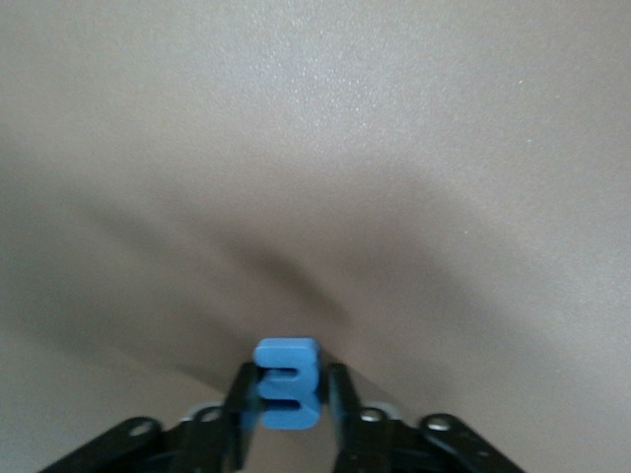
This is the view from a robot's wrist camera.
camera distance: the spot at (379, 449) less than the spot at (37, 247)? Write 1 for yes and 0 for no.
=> 1
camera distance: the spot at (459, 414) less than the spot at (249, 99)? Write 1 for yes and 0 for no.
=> 0
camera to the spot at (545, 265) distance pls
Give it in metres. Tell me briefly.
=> I'd say 0.142 meters.
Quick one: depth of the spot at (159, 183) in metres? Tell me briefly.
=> Looks like 0.141 meters.
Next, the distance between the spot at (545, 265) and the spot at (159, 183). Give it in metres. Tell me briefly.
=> Roughly 0.147 meters.
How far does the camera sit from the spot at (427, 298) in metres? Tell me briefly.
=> Looks like 0.147 meters.
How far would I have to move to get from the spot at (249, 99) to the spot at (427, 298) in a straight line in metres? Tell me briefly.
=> I get 0.098 meters.
